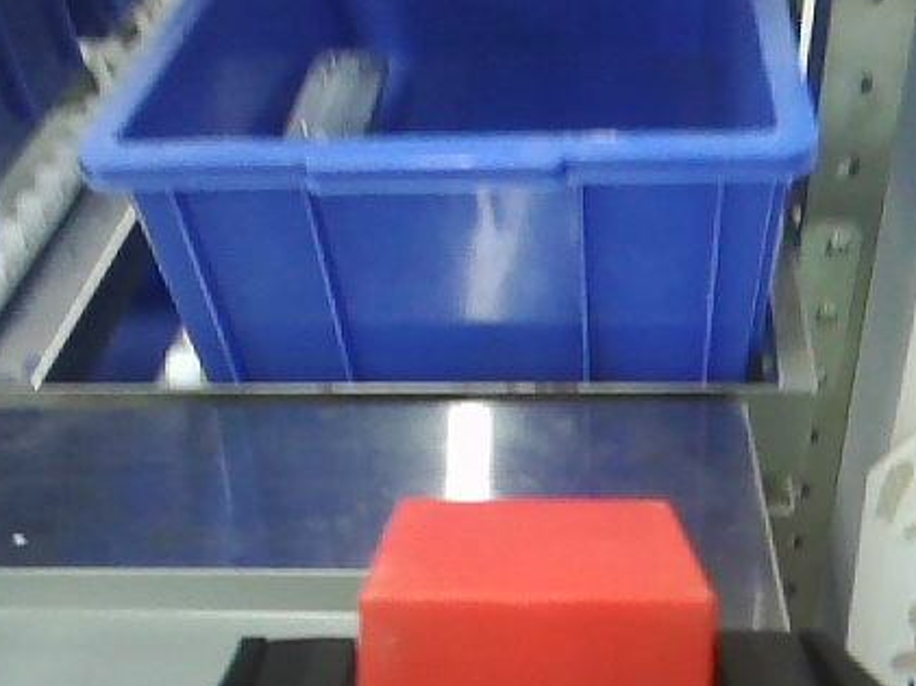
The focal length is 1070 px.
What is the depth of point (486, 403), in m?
0.580
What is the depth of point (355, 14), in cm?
88.8
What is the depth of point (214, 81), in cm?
64.3
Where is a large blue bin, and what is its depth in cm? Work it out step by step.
Pixel: (553, 207)
Endpoints: (83, 155), (812, 155)
Span in pixels = 812 - 83 = 729 px
Real span ≈ 34.0 cm
Depth = focal length · real span / span in pixels = 1070 · 34.0 / 729 = 49.9 cm
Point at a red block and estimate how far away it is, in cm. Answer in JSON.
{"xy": [538, 643], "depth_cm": 10.0}
